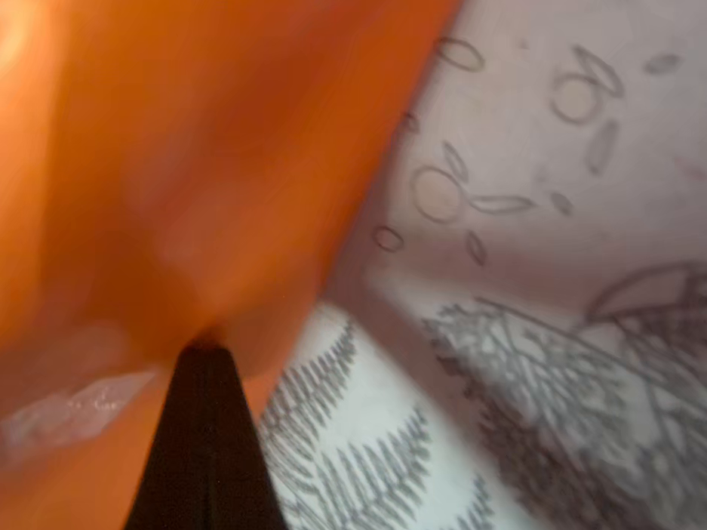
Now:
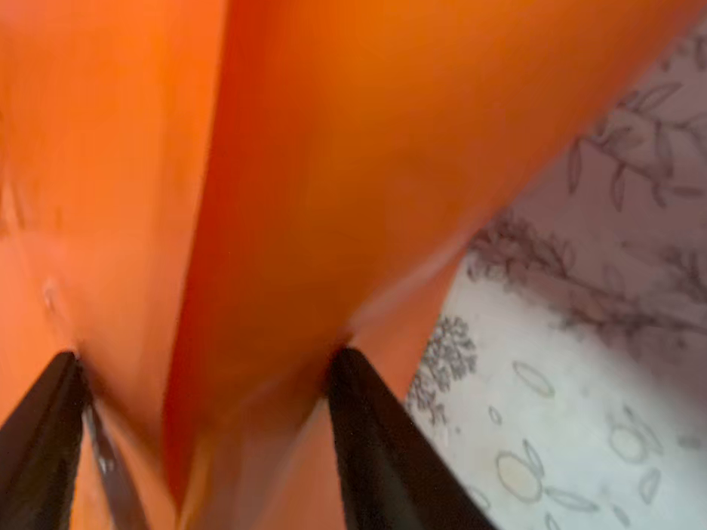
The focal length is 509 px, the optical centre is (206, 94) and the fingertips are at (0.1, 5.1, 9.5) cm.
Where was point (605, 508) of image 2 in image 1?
[541, 200]
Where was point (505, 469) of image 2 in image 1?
[422, 188]
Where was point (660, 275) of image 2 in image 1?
out of view
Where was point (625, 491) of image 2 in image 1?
[568, 168]
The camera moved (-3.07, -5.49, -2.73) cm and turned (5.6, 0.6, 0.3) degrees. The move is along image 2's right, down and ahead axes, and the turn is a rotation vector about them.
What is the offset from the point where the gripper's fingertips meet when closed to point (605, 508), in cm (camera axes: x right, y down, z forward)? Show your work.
Match in image 1: (541, 200)
Lens distortion: small, but non-square pixels can throw off triangulation
Depth ≈ 10.0 cm
Right of the camera ≈ 7.9 cm
Down from the camera ≈ 7.6 cm
Offset = (right, down, depth) − fingertips = (7.9, 7.6, 10.0) − (0.1, 5.1, 9.5) = (7.8, 2.5, 0.5) cm
Between the fingers? no
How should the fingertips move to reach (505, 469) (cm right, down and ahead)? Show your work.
Match in image 1: (422, 188)
Lens distortion: small, but non-square pixels can throw off triangulation
Depth ≈ 11.4 cm
Right of the camera ≈ 6.7 cm
Down from the camera ≈ 7.9 cm
Offset = (right, down, depth) − fingertips = (6.7, 7.9, 11.4) − (0.1, 5.1, 9.5) = (6.6, 2.8, 1.9) cm
Between the fingers? no
